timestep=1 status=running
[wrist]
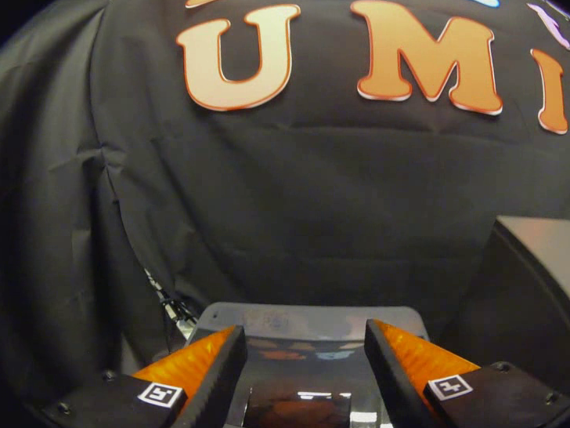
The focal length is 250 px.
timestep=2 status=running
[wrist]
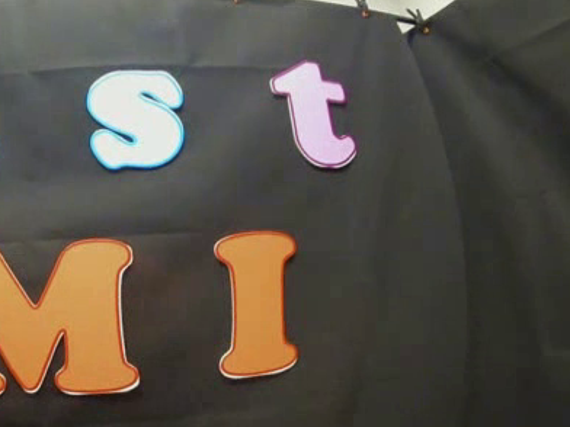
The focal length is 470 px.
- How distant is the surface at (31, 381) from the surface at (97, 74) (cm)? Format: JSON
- {"answer_cm": 76.8}
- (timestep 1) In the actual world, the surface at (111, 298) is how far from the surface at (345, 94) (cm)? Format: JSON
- {"answer_cm": 95.8}
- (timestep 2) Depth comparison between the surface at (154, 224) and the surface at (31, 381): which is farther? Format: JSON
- {"answer": "surface at (154, 224)"}
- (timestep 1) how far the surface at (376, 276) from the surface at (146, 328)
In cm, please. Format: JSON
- {"answer_cm": 85.7}
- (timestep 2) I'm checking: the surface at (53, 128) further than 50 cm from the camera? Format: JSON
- {"answer": true}
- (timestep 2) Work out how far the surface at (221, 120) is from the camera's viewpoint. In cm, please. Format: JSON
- {"answer_cm": 102.2}
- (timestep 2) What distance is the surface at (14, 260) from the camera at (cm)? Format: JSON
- {"answer_cm": 77.5}
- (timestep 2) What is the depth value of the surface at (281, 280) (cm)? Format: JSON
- {"answer_cm": 97.7}
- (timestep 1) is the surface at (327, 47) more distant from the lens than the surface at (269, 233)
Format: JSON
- {"answer": false}
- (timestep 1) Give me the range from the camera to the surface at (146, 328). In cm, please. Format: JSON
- {"answer_cm": 76.2}
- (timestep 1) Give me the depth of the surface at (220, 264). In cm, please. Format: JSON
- {"answer_cm": 78.3}
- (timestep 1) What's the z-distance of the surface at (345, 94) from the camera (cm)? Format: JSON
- {"answer_cm": 47.0}
